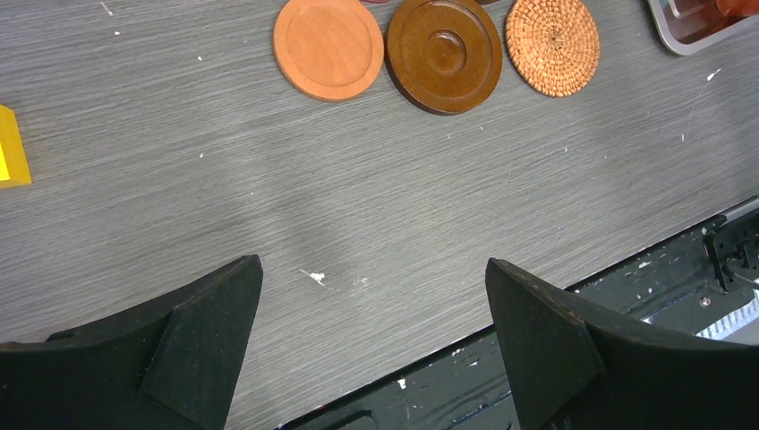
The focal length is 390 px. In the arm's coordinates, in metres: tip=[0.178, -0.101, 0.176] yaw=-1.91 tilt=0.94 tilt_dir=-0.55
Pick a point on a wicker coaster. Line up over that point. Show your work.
Wicker coaster: at (551, 31)
Going straight down, the gripper lands at: (317, 246)
Error right in the image ≈ 0.223 m
Error up in the image ≈ 0.206 m
Image right, in the arm's axes = (cos(yaw), sin(yaw)) = (cos(-1.91), sin(-1.91)) = (-0.333, -0.943)
Image up, in the arm's axes = (-sin(yaw), cos(yaw)) = (0.943, -0.333)
Move = error right × image right + error up × image up = 0.223 × (-0.333, -0.943) + 0.206 × (0.943, -0.333) = (0.120, -0.279) m
Goal = tip + move = (0.178, -0.101) + (0.120, -0.279) = (0.298, -0.380) m
Distance to move = √(0.120² + (-0.279)²) = 0.304 m
Already lined up (within 0.02 m)? 0.304 ≥ 0.02, so no
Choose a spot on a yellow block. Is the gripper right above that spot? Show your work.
Yellow block: at (14, 167)
Going straight down, the gripper lands at: (317, 246)
Error right in the image ≈ -0.194 m
Error up in the image ≈ 0.053 m
Image right, in the arm's axes = (cos(yaw), sin(yaw)) = (cos(-1.91), sin(-1.91)) = (-0.333, -0.943)
Image up, in the arm's axes = (-sin(yaw), cos(yaw)) = (0.943, -0.333)
Move = error right × image right + error up × image up = -0.194 × (-0.333, -0.943) + 0.053 × (0.943, -0.333) = (0.115, 0.165) m
Goal = tip + move = (0.178, -0.101) + (0.115, 0.165) = (0.293, 0.064) m
Distance to move = √(0.115² + 0.165²) = 0.201 m
Lined up (within 0.02 m)? 0.201 ≥ 0.02, so no
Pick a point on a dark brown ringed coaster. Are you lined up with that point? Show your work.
Dark brown ringed coaster: at (444, 40)
Going straight down, the gripper lands at: (317, 246)
Error right in the image ≈ 0.109 m
Error up in the image ≈ 0.179 m
Image right, in the arm's axes = (cos(yaw), sin(yaw)) = (cos(-1.91), sin(-1.91)) = (-0.333, -0.943)
Image up, in the arm's axes = (-sin(yaw), cos(yaw)) = (0.943, -0.333)
Move = error right × image right + error up × image up = 0.109 × (-0.333, -0.943) + 0.179 × (0.943, -0.333) = (0.132, -0.162) m
Goal = tip + move = (0.178, -0.101) + (0.132, -0.162) = (0.310, -0.263) m
Distance to move = √(0.132² + (-0.162)²) = 0.209 m
Lined up (within 0.02 m)? 0.209 ≥ 0.02, so no
